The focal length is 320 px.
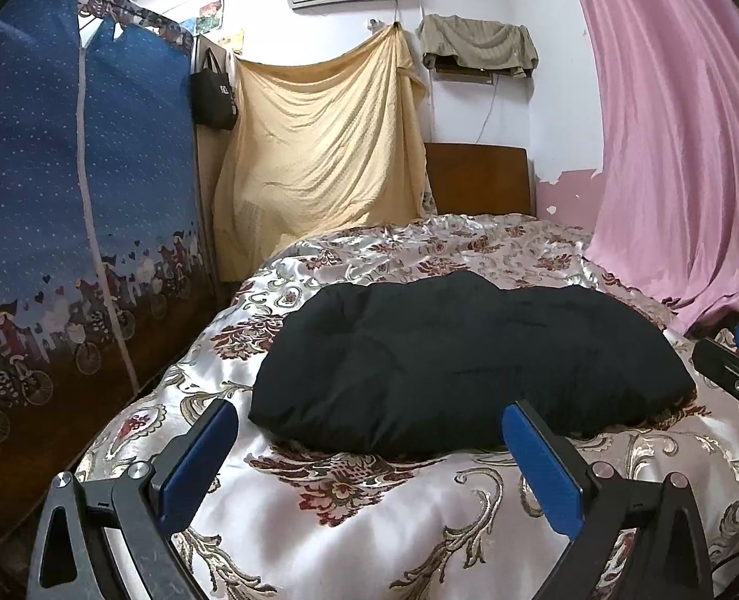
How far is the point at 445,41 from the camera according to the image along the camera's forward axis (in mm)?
1427

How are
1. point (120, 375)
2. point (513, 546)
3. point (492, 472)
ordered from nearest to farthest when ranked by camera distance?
1. point (513, 546)
2. point (492, 472)
3. point (120, 375)

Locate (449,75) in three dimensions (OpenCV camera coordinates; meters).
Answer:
(0.495, -1.405, 1.589)

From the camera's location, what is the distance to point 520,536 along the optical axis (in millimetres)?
117

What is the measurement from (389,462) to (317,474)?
68mm

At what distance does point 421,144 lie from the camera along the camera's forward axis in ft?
5.166

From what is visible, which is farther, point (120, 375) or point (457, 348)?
point (120, 375)

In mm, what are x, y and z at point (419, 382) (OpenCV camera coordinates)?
(42, 68, 257)

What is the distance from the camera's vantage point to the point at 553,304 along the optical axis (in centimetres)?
34.2

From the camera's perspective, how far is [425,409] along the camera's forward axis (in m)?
0.236

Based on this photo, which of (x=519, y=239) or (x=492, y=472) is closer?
(x=492, y=472)

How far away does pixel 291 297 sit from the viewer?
0.610m

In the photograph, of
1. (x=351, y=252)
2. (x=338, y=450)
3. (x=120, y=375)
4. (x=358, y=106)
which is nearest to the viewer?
(x=338, y=450)

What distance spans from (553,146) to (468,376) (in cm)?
182.6

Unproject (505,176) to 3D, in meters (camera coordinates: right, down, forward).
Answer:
(0.817, -0.750, 1.710)

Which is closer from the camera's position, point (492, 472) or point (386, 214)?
point (492, 472)

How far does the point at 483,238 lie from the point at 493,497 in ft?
3.490

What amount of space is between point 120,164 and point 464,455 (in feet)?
3.483

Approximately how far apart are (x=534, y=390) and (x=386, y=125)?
61.34 inches

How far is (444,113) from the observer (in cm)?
167.7

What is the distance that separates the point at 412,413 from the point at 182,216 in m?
1.149

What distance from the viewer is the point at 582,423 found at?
0.692 ft

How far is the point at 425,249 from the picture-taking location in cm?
95.0
